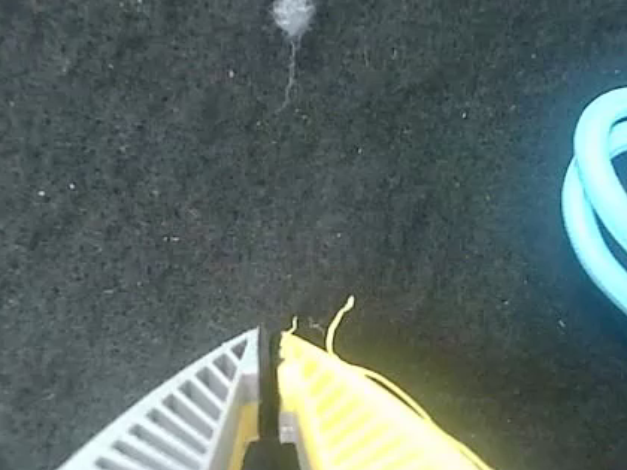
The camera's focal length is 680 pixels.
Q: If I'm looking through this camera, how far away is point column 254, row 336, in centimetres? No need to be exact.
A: 13 cm
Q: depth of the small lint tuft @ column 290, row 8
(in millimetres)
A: 148 mm
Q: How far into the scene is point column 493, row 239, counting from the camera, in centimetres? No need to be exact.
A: 14 cm
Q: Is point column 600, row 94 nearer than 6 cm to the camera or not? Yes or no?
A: No
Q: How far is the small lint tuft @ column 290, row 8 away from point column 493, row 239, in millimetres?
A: 66 mm
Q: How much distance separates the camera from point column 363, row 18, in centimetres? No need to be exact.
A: 15 cm
